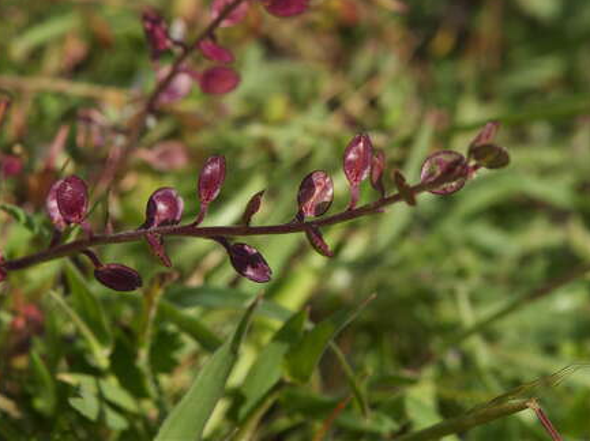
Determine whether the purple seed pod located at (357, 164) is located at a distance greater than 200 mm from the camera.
nope
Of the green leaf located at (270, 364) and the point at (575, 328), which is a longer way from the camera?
the point at (575, 328)
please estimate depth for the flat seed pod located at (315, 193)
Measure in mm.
121 mm
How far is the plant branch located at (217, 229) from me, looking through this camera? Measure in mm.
119 mm
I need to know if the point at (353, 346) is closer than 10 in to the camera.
yep
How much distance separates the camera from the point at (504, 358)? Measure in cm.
18.3 cm
